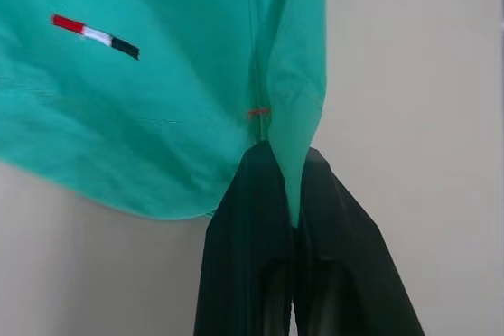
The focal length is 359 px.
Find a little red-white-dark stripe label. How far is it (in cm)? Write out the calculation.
Location: (95, 36)
Edges: (51, 17), (138, 53)
Apparent size = sqrt((138 - 51)**2 + (53 - 17)**2) = 94 px
Actual size ~ 3.1 cm
Distance = focal length * actual size / apparent size = 359 * 3.1 / 94 = 11.8 cm
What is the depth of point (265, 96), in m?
0.102
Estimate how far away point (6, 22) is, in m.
0.112
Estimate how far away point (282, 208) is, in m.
0.064
